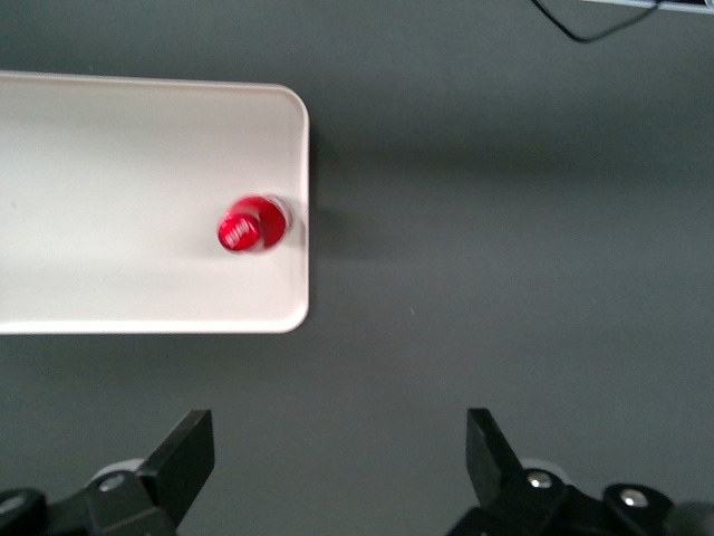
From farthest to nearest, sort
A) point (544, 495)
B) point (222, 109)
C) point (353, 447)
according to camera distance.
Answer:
point (353, 447)
point (222, 109)
point (544, 495)

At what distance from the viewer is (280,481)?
52.6cm

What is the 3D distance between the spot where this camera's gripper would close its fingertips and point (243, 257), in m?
0.354

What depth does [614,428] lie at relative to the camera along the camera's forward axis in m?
0.571

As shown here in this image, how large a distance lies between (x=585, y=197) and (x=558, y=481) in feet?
1.643

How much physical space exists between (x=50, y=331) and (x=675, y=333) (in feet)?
2.497

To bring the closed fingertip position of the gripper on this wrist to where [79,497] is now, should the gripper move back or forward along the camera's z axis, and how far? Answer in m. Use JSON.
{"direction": "back", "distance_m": 0.060}

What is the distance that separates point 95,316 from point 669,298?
699 millimetres

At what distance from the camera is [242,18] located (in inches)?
17.53

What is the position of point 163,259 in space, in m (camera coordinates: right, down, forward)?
(-0.218, -0.010, 0.471)

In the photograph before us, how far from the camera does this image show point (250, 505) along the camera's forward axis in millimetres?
526

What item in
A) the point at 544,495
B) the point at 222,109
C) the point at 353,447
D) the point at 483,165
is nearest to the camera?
the point at 544,495

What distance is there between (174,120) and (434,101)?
28.3 centimetres

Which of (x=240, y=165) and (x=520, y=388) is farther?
(x=520, y=388)

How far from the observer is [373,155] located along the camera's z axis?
1.579 feet

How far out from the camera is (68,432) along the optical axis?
1.600ft

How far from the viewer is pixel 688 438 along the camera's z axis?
587 millimetres

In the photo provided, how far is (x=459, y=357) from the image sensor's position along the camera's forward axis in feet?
1.737

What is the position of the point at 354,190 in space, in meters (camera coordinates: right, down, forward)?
(-0.009, -0.088, 0.485)

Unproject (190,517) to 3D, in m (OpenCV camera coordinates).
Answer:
(-0.209, 0.304, 0.519)

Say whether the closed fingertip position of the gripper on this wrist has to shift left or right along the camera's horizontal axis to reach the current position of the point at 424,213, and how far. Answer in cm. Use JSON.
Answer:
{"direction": "right", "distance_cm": 8.2}

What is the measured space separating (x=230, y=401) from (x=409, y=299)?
24.3 centimetres

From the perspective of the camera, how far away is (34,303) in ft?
1.515

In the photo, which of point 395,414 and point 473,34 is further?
point 395,414

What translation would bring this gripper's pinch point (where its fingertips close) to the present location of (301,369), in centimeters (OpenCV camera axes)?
(-6.1, 6.5, 35.3)

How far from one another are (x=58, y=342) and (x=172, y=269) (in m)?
0.150

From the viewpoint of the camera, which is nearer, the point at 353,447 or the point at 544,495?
the point at 544,495
